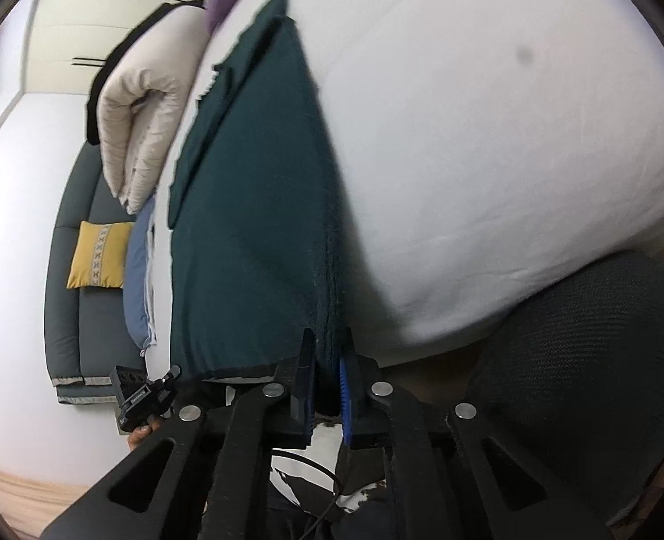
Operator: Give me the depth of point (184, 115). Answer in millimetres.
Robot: 674 mm.
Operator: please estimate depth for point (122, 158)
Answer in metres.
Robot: 0.846 m.
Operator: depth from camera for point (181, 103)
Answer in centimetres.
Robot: 66.4 cm.
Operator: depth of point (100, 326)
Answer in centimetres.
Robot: 110.3 cm.
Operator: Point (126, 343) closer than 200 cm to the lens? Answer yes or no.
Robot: Yes.
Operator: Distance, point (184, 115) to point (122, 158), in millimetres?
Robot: 471 mm.
